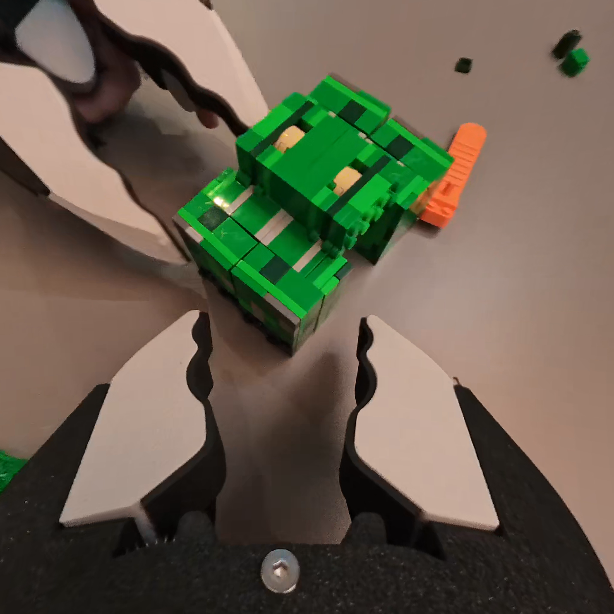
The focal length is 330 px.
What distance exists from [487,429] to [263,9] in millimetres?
289

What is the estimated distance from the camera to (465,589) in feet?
0.148

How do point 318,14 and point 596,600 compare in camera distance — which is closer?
point 596,600

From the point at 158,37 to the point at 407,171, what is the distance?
0.105m

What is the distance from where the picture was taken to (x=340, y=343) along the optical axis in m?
0.167

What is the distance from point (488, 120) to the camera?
0.221 m

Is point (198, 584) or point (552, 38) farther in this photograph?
point (552, 38)

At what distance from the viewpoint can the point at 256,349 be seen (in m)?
0.163

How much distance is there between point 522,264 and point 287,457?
15.8 centimetres

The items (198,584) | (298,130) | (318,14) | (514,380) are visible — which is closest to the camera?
(198,584)

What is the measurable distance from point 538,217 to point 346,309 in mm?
120

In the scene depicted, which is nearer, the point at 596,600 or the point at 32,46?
the point at 596,600

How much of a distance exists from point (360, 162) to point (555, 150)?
0.520 ft

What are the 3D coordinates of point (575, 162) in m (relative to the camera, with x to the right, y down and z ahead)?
(0.152, -0.080, 0.213)

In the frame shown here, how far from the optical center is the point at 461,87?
22.9 centimetres

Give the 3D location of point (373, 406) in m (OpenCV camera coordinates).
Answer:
(0.016, 0.025, 0.083)

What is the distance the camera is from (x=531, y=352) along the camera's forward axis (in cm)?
17.1

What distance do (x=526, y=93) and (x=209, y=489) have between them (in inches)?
11.00

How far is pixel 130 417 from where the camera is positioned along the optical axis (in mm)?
74

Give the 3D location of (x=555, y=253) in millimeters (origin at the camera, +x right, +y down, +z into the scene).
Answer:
(131, -26, 191)

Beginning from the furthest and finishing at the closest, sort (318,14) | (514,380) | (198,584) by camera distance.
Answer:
(318,14), (514,380), (198,584)

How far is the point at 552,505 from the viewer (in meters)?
0.062

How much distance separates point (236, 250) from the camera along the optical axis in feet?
0.417
